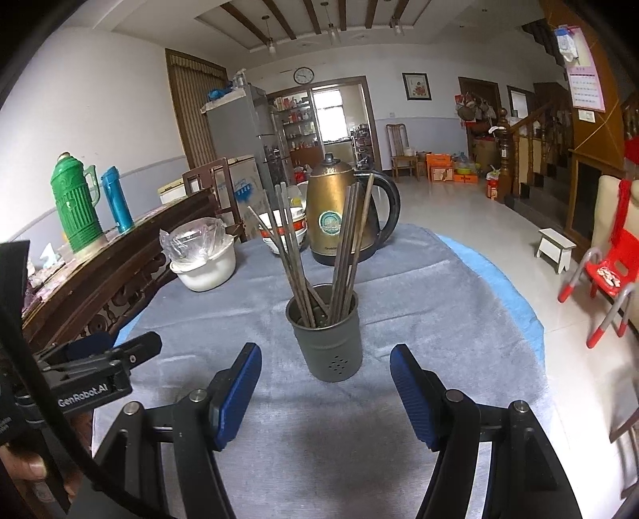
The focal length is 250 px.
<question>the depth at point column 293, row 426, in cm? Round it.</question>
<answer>25</answer>
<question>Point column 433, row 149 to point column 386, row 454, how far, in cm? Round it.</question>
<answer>486</answer>
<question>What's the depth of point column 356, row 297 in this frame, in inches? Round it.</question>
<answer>11</answer>
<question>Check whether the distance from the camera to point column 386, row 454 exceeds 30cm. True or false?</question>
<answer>False.</answer>
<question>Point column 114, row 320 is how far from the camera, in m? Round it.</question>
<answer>0.46</answer>
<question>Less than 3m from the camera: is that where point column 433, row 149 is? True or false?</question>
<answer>False.</answer>
